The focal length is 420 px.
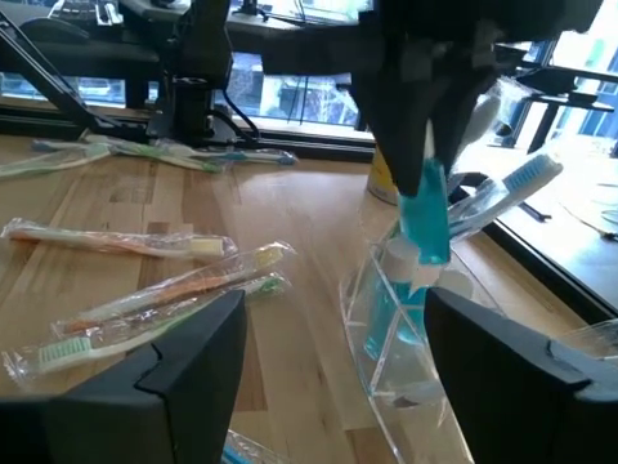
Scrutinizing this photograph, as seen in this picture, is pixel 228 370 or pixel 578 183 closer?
pixel 228 370

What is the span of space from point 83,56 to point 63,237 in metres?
0.63

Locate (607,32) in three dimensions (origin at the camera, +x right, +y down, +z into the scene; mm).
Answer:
(2731, -1825, 3810)

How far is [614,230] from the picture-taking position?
2.83 m

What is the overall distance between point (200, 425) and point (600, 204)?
3.96m

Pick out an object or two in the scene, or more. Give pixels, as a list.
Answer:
- cup (404, 330)

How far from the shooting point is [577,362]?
0.219ft

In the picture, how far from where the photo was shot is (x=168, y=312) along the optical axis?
30.8 cm

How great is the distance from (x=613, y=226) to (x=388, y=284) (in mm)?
3341

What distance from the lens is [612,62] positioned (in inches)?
156.07

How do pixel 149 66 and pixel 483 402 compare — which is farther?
pixel 149 66

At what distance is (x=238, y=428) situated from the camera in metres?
0.24

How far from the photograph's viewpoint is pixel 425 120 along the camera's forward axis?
0.23m

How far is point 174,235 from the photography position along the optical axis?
0.40 meters

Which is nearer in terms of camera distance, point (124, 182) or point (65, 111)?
point (124, 182)

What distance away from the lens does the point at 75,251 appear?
35.5 centimetres

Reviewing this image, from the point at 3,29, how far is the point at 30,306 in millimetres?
391

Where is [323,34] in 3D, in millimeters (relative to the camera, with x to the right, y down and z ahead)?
(6, -82, 172)
